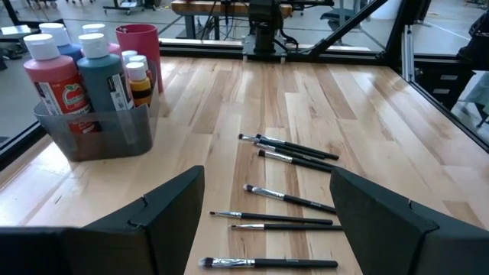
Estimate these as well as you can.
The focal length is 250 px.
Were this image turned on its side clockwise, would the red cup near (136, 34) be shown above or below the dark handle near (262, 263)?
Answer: Above
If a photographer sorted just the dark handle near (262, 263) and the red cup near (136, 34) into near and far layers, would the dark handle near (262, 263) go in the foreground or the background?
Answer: The foreground
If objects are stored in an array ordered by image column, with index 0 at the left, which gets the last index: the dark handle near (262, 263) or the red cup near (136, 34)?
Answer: The dark handle
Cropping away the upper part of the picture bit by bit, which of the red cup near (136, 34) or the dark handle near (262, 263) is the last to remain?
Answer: The dark handle
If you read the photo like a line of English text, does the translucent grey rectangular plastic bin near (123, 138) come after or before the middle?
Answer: Before
